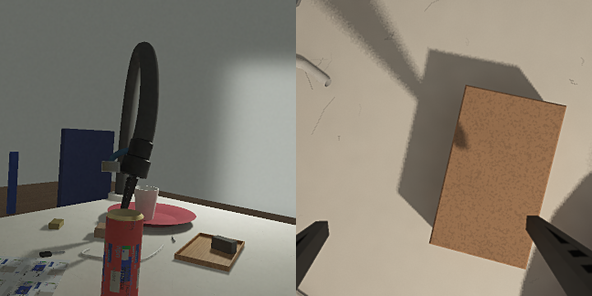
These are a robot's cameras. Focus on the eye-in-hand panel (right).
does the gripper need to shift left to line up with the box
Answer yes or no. no
